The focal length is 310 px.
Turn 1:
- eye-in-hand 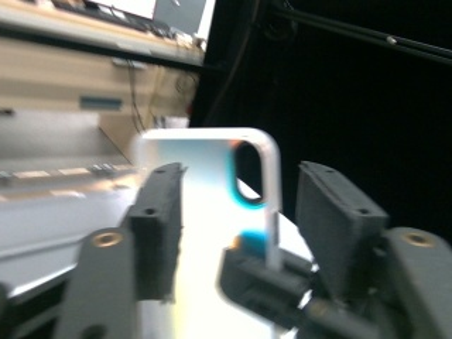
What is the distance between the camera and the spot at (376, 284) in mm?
That's 76 millimetres.

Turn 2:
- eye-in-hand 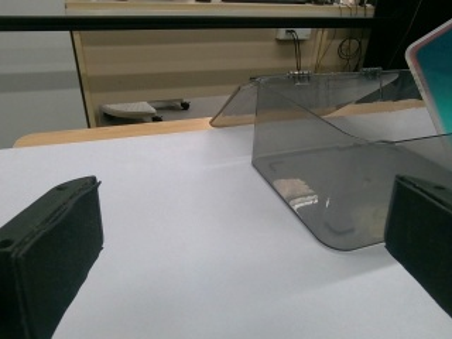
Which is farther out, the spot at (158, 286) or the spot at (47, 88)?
Looks like the spot at (47, 88).

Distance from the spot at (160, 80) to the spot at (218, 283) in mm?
The distance is about 1330 millimetres.

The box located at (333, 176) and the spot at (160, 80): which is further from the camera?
The spot at (160, 80) is farther.

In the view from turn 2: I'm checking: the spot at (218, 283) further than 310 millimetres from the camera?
no

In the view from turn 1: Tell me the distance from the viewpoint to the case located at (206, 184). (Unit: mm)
Roughly 145 millimetres from the viewpoint.

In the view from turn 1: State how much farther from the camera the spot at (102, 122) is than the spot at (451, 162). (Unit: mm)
by 1132 millimetres

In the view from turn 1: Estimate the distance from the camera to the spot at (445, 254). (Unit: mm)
Roughly 66 millimetres from the viewpoint.

